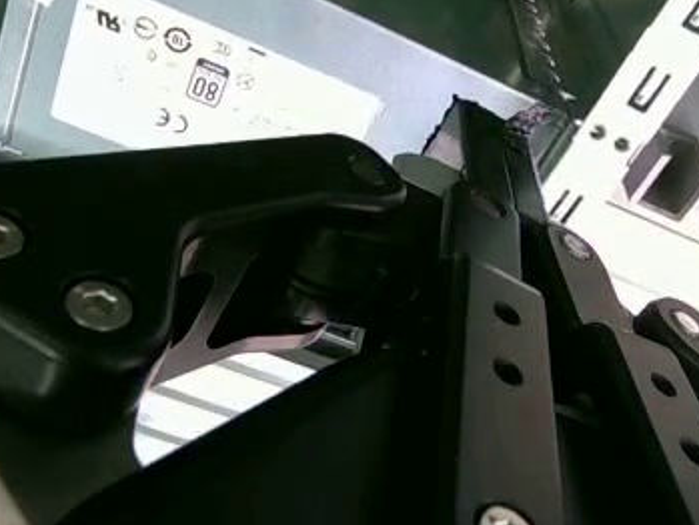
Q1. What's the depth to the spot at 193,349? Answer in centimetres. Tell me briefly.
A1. I'd say 10.6 cm.

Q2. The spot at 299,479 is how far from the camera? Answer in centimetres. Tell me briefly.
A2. The depth is 7.2 cm.

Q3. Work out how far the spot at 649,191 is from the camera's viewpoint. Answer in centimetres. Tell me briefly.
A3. Estimated at 35.0 cm.

